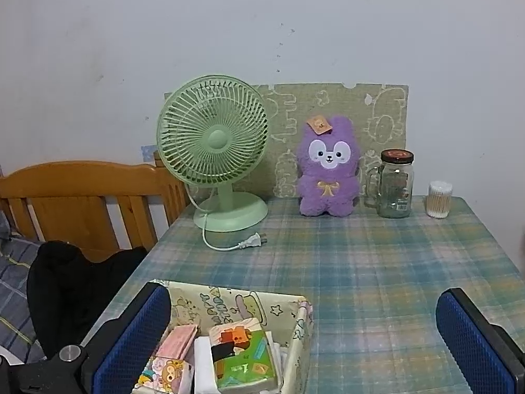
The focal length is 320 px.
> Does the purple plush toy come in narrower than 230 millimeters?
yep
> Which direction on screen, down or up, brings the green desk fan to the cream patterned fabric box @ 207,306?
down
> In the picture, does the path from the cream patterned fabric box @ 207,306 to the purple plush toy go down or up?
up
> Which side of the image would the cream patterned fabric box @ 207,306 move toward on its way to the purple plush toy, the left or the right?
right
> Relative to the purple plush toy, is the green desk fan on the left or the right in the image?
left
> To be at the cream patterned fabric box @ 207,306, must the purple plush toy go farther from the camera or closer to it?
closer
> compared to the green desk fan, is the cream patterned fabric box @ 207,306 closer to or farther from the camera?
closer
